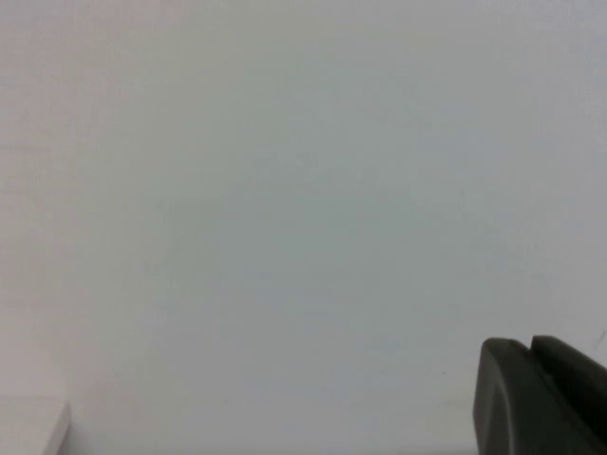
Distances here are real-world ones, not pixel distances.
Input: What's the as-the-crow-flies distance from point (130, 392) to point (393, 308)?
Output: Estimated: 30.9 cm.
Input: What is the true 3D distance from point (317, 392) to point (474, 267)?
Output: About 23.0 cm apart.
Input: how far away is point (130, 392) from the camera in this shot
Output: Around 64.3 cm.
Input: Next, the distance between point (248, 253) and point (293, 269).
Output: Just about 5.3 cm.
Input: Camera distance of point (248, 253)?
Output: Point (248, 253) sits about 60.8 cm away.
